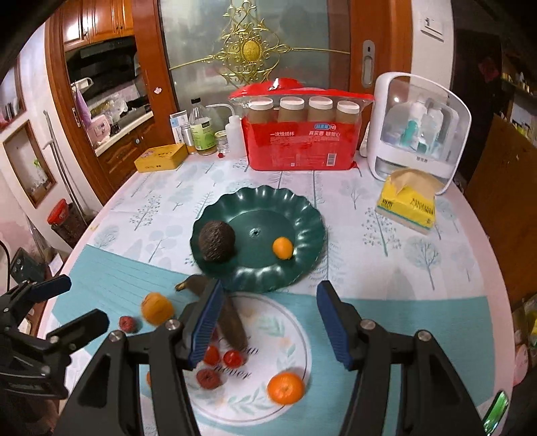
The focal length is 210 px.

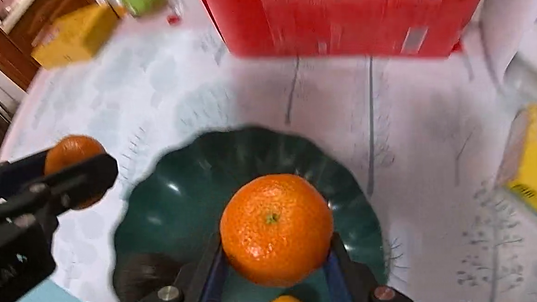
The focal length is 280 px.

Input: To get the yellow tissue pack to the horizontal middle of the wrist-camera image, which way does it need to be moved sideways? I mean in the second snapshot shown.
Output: right
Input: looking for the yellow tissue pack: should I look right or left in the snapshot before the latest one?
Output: right
